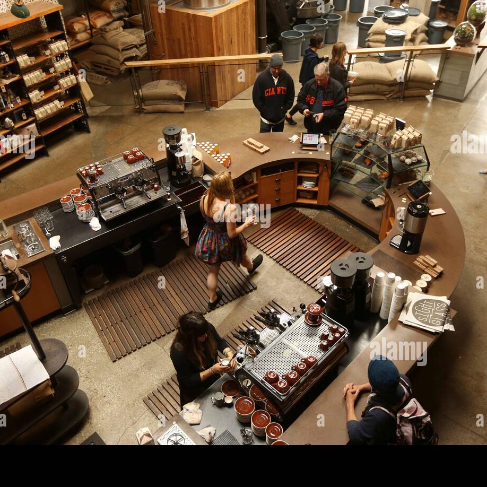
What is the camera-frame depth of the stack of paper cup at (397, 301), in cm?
416.8
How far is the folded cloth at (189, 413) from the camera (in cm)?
363.1
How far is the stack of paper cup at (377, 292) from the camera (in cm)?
424.6
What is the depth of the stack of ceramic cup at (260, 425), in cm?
352.3
